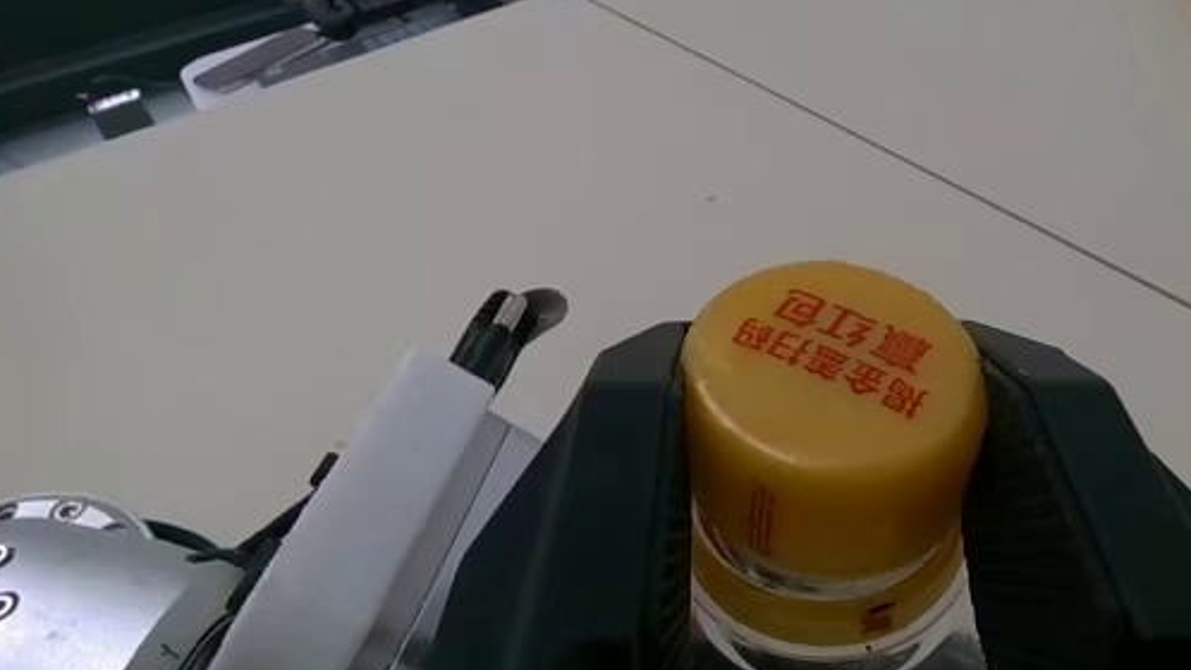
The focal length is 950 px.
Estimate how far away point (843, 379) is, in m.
0.08
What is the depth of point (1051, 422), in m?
0.07
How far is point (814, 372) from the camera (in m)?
0.08
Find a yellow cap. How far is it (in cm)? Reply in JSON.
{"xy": [835, 393], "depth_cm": 7.9}
